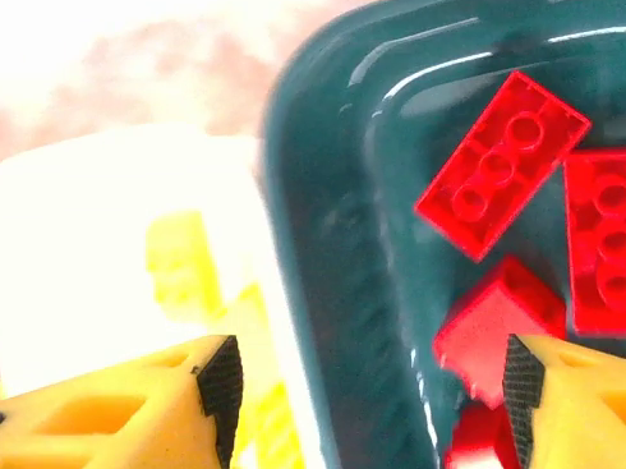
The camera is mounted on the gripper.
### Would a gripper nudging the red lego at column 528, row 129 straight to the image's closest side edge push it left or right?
right

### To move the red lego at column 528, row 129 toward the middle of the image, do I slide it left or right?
left

